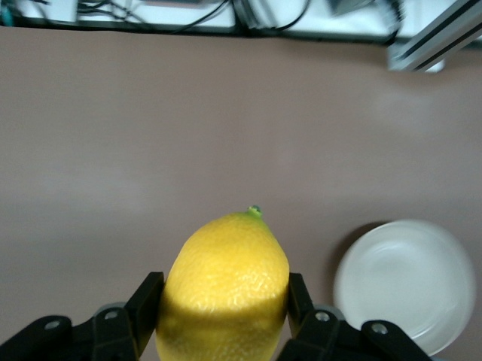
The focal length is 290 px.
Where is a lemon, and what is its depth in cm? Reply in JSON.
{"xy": [224, 295], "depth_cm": 11.8}
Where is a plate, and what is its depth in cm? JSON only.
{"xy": [405, 274], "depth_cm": 43.2}
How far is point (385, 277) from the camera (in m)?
0.429
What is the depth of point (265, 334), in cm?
12.1
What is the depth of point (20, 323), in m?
0.407
